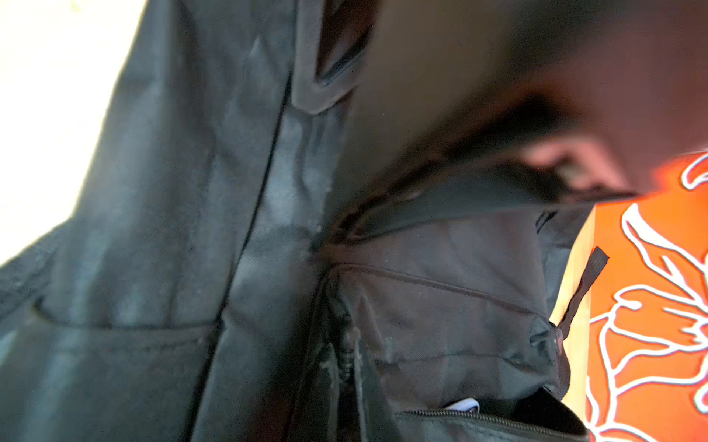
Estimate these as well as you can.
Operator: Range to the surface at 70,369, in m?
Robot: ~0.050 meters
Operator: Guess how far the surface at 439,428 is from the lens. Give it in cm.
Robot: ~13.5 centimeters
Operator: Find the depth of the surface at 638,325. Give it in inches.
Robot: ~16.0 inches
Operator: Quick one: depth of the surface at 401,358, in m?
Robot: ~0.140 meters
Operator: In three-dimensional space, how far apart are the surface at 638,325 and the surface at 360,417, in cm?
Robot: ~59.9 centimeters
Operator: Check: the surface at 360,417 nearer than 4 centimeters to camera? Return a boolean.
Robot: false
